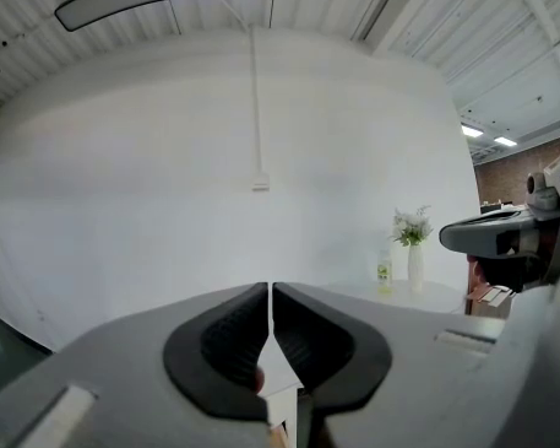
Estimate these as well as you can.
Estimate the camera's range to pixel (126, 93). 82.9 centimetres
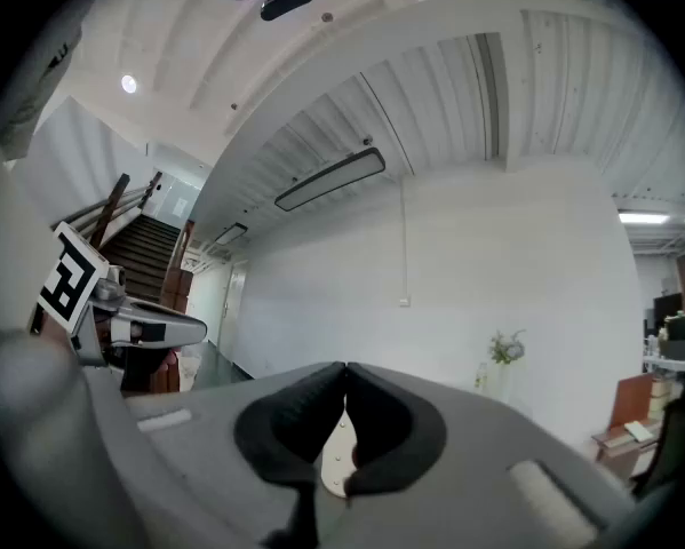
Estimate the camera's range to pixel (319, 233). 218.3 centimetres
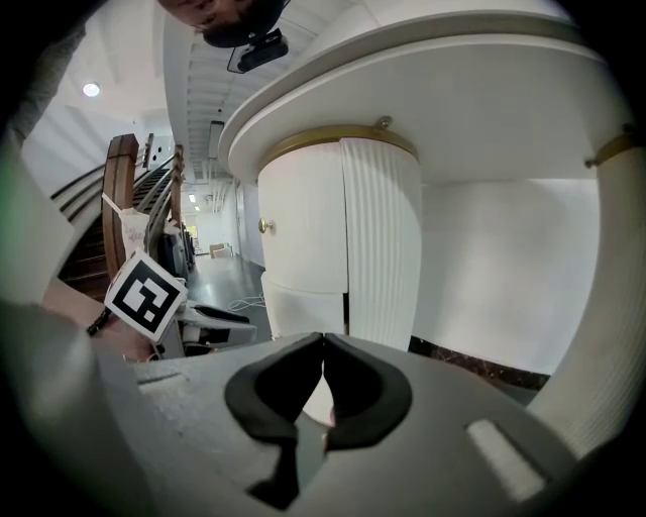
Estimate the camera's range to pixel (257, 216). 215.6 centimetres
